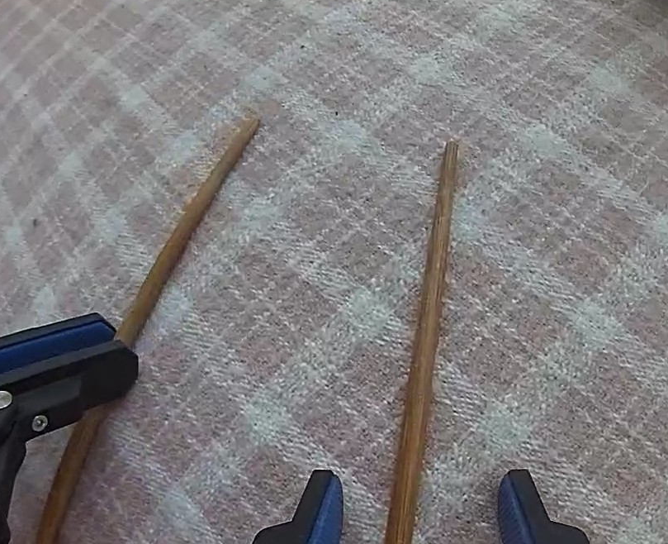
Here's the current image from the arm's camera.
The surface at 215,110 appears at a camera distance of 185 millimetres.
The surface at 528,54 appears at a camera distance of 163 millimetres.
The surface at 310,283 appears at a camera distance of 147 millimetres.
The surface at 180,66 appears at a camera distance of 203 millimetres.
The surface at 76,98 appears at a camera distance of 218 millimetres.
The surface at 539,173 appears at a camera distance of 143 millimetres.
